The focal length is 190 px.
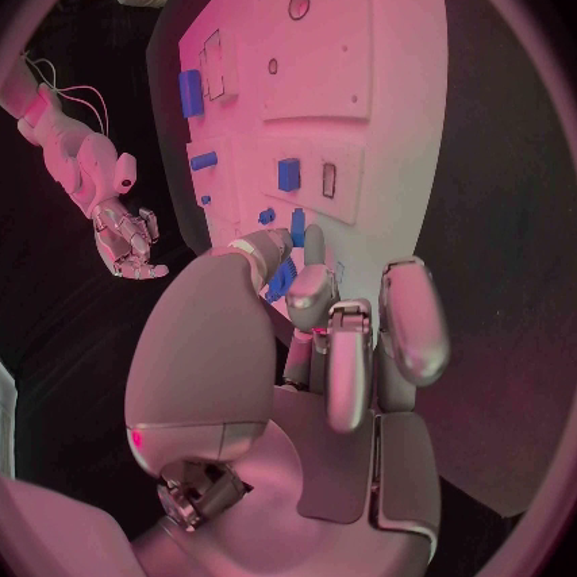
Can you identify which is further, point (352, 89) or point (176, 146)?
point (176, 146)

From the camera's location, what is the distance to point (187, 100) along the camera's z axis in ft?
0.596

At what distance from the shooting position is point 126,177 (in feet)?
0.677

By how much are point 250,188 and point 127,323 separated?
1060 mm

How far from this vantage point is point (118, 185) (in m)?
0.207

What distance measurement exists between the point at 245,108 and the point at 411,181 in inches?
7.10

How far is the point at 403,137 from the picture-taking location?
98mm

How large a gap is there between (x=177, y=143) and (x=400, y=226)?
46.4 cm

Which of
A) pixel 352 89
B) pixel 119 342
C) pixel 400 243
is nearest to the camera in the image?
pixel 352 89

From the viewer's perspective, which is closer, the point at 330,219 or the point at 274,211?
the point at 330,219

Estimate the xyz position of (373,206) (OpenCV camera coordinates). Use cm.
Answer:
(7.0, -5.3, 13.7)

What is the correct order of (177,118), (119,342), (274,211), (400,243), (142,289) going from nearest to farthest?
1. (400,243)
2. (274,211)
3. (177,118)
4. (119,342)
5. (142,289)

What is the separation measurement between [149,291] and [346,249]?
1224 mm

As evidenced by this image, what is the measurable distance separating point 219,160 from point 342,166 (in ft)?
0.607

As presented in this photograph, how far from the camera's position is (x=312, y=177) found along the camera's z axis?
0.515 ft

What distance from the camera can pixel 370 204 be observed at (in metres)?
0.138

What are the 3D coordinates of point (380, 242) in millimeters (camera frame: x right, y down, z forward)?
(79, -31, 148)

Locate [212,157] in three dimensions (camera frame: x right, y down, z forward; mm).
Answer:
(-106, -149, 224)

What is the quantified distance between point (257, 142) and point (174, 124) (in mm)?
310

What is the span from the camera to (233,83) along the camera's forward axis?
0.497 ft

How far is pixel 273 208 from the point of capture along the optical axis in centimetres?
21.8

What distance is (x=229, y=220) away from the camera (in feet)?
0.934

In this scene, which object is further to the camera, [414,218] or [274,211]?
[274,211]
